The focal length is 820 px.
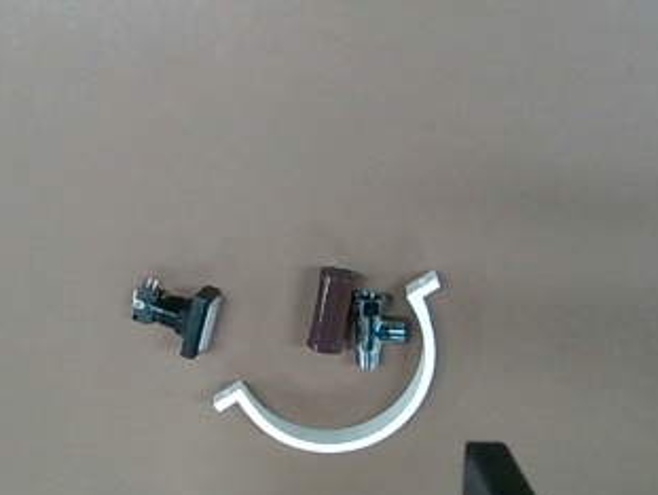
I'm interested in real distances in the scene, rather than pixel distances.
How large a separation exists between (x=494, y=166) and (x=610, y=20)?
0.440ft

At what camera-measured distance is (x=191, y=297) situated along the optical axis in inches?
25.31

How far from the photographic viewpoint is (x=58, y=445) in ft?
2.205

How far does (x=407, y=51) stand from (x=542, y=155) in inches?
5.04

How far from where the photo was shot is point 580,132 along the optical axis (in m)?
0.617

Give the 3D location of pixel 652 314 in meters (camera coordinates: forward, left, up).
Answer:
(0.652, -0.248, -0.050)

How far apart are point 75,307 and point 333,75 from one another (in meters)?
0.273

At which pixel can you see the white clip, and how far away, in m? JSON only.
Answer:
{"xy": [331, 438], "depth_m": 0.660}

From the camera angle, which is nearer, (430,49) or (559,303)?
(430,49)

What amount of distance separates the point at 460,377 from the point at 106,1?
1.302 feet

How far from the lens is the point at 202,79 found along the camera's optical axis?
60.2 cm

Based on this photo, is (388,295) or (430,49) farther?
(388,295)

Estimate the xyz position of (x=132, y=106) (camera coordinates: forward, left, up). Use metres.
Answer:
(0.606, 0.149, 0.107)

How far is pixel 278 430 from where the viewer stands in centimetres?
65.2

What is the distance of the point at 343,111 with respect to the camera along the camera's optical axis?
61.0cm

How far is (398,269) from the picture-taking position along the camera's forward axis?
64.1 cm

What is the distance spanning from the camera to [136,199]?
0.624m
